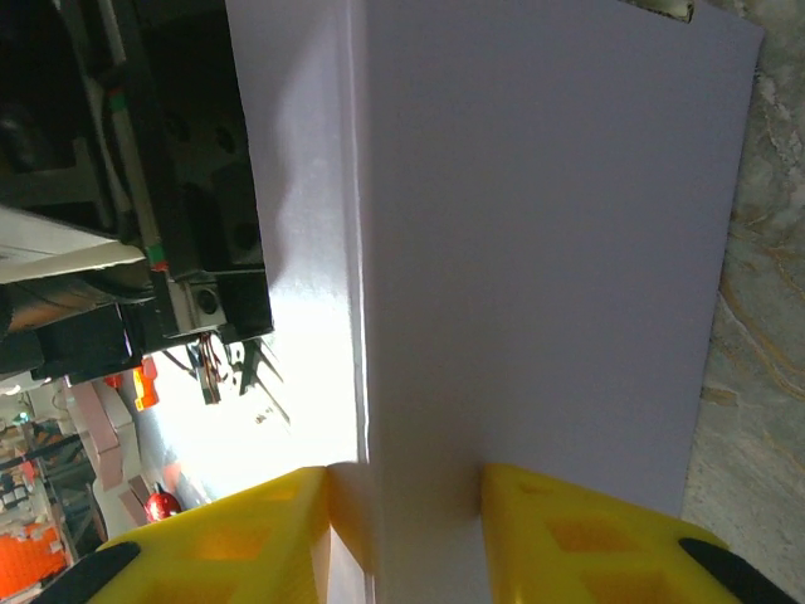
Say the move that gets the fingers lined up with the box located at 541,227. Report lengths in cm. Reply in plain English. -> Go 2.7 centimeters to the right and 4.4 centimeters up.
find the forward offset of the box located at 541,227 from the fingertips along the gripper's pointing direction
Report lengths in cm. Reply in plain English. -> 2.6 centimeters ahead.
